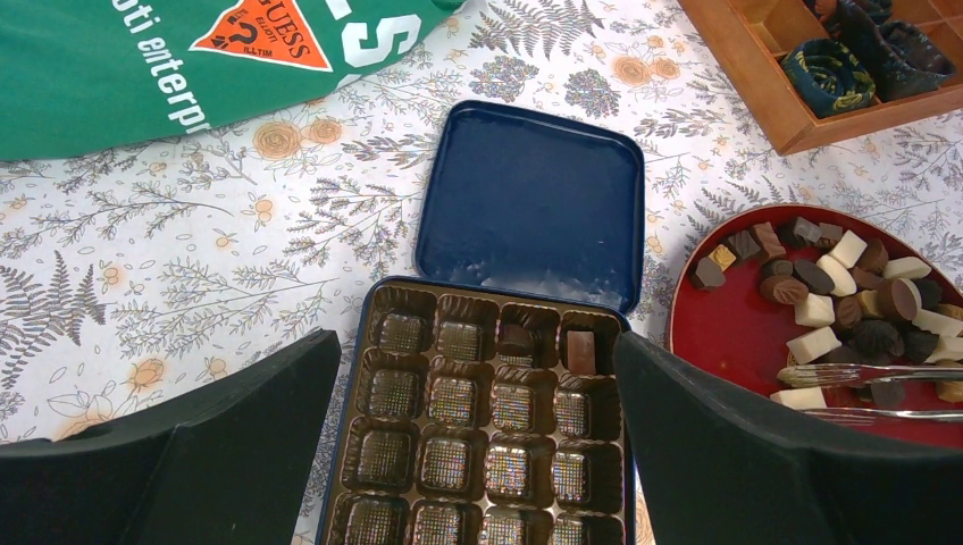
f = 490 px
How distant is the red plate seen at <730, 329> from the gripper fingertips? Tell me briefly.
332 mm, roughly.
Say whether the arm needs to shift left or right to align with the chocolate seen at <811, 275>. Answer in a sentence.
The answer is right.
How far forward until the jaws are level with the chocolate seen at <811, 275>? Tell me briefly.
Approximately 188 mm.
